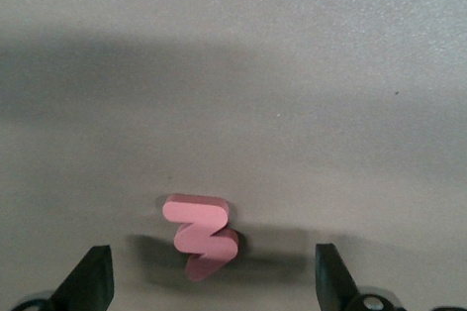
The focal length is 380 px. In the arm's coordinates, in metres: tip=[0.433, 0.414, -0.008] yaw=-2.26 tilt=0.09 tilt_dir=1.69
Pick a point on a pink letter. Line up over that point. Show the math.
Pink letter: at (203, 215)
Spot straight below the gripper: (214, 253)
Gap right in the image: about -0.003 m
Gap up in the image: about 0.022 m
Image right, in the arm's axes = (cos(yaw), sin(yaw)) = (cos(-2.26), sin(-2.26)) = (-0.636, -0.772)
Image up, in the arm's axes = (-sin(yaw), cos(yaw)) = (0.772, -0.636)
Move = gap right * image right + gap up * image up = -0.003 * (-0.636, -0.772) + 0.022 * (0.772, -0.636) = (0.019, -0.012) m
Goal = tip + move = (0.433, 0.414) + (0.019, -0.012) = (0.452, 0.402) m
Length of the move = sqrt(0.019^2 + (-0.012)^2) = 0.022 m
Already lined up (within 0.02 m)? 0.022 >= 0.02, so no
